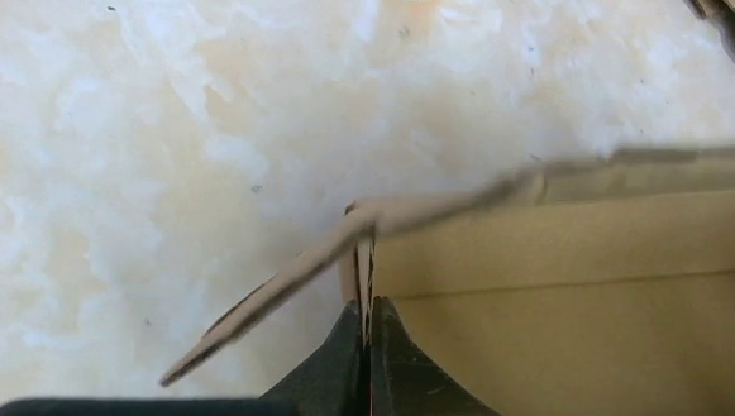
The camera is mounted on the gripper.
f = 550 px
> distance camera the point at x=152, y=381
7.4 in
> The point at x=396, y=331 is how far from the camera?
4.6 in
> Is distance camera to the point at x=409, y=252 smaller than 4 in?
No
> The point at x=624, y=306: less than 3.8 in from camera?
No
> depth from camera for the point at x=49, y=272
7.4 in
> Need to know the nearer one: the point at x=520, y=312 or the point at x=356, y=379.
The point at x=356, y=379
